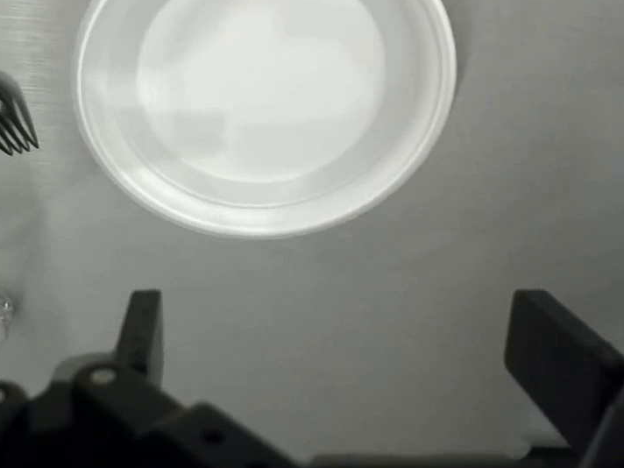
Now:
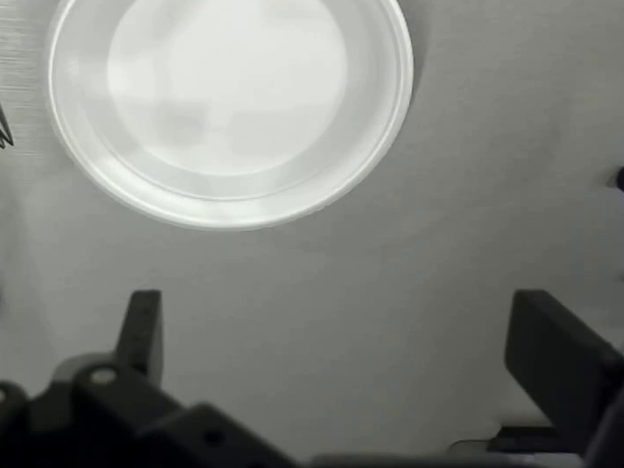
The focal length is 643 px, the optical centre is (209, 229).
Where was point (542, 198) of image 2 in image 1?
[584, 210]
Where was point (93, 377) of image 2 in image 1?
on the gripper
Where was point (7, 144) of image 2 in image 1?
[32, 146]
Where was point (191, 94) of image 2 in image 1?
[222, 97]
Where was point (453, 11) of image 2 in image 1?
[497, 14]
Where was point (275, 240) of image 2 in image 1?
[303, 250]
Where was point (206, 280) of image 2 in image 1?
[231, 290]
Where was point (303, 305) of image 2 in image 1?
[330, 317]
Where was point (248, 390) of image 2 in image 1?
[270, 403]
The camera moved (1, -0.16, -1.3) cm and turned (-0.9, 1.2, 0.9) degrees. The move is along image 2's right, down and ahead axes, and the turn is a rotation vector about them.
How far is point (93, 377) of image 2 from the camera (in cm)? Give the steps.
Same point in image 1: it moves with the camera, so can't triangulate
Depth ≈ 11.5 cm
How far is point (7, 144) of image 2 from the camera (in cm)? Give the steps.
Same point in image 1: (32, 146)
Lens distortion: small
Corrected for the turn = (32, 146) rotated by (0.9, -1.2, -0.9) degrees = (16, 138)
Disparity in x = 16 − 7 = 9 px, too small to triangulate
Depth ≈ 45.4 cm
